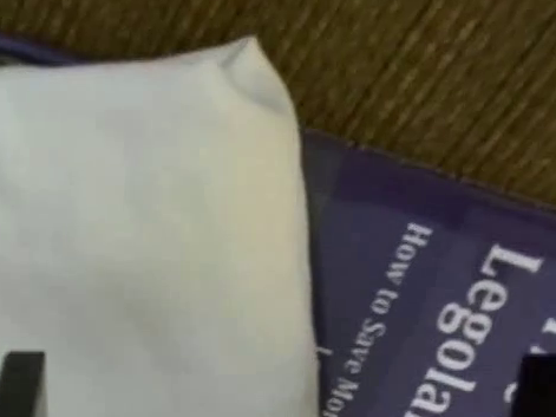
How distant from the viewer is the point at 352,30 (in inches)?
7.40

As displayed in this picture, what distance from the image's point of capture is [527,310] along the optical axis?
0.198 meters

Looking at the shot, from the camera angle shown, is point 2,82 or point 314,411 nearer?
point 2,82

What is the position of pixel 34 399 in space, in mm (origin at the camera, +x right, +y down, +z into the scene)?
(-38, 30, 131)

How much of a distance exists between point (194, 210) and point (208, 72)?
1.04 inches

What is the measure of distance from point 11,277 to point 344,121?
0.078 m

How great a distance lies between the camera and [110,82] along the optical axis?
167mm

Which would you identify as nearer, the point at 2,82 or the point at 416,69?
the point at 2,82

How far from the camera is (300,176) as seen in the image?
0.179 meters

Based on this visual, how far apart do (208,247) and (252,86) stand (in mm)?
32

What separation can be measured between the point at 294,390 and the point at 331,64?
0.069m

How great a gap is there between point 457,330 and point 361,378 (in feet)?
0.077

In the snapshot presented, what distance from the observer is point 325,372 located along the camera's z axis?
0.670 feet

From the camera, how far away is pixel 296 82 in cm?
19.2

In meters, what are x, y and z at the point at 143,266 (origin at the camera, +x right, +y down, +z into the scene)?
(-0.027, 0.012, 0.173)

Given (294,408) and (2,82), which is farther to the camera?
(294,408)

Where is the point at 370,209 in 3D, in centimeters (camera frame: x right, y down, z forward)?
(1.9, 0.1, 19.4)

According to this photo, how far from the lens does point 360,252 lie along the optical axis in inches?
7.73

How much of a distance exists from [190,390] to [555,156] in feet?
0.291

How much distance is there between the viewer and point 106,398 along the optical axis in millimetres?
181

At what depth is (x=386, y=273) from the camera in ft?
0.646
